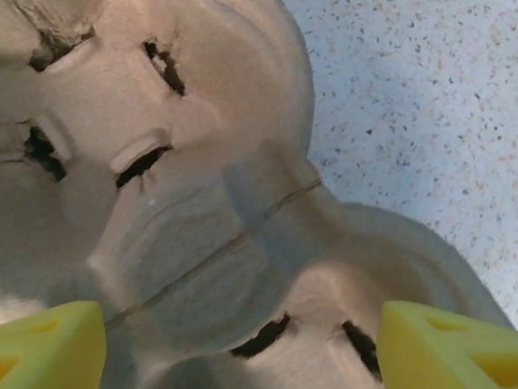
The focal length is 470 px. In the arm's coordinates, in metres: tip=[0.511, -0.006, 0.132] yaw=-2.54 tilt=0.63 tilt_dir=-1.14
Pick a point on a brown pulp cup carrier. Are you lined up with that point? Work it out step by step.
Brown pulp cup carrier: pixel (80, 98)
Going straight down, the gripper lands at: (228, 305)
Offset right in the image ~ -0.044 m
Offset up in the image ~ 0.058 m
Image right, in the arm's axes = (cos(yaw), sin(yaw)) = (cos(-2.54), sin(-2.54)) = (-0.824, -0.566)
Image up, in the arm's axes = (-sin(yaw), cos(yaw)) = (0.566, -0.824)
Move = offset right * image right + offset up * image up = -0.044 * (-0.824, -0.566) + 0.058 * (0.566, -0.824) = (0.069, -0.023) m
Goal = tip + move = (0.511, -0.006) + (0.069, -0.023) = (0.580, -0.029) m
Distance to move = sqrt(0.069**2 + (-0.023)**2) = 0.073 m
Lined up (within 0.02 m)? 0.073 >= 0.02, so no
